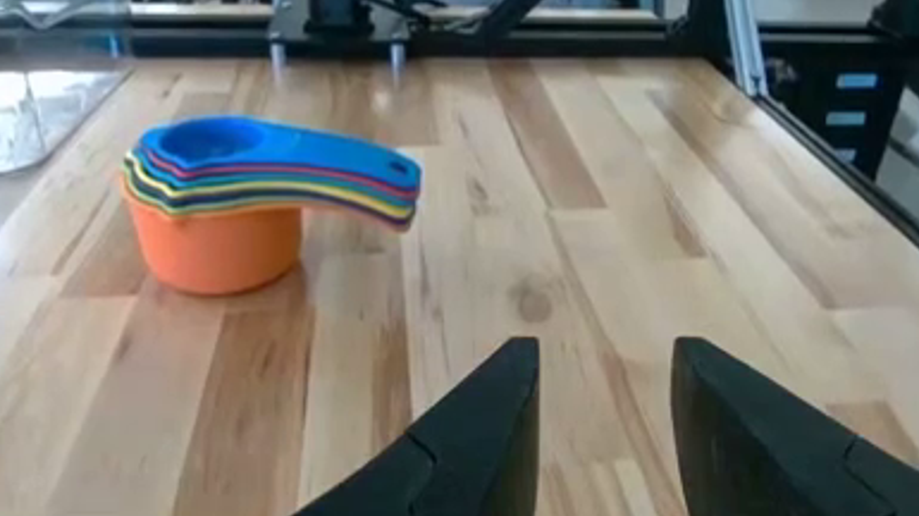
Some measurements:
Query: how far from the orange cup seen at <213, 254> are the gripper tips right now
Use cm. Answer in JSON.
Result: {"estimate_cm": 31.5}
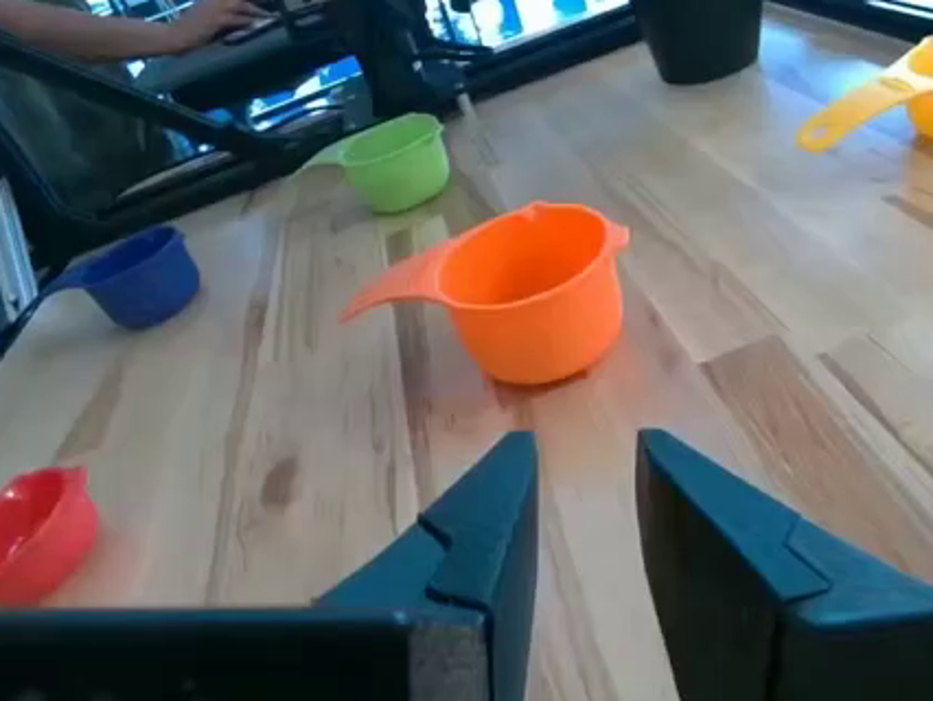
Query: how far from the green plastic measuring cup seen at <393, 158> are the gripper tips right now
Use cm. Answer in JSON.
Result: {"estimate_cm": 44.1}
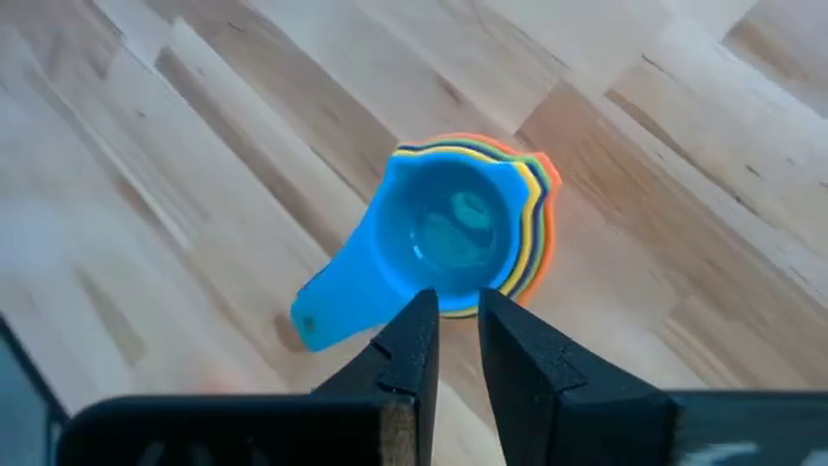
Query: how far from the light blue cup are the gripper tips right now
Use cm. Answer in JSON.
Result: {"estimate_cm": 9.5}
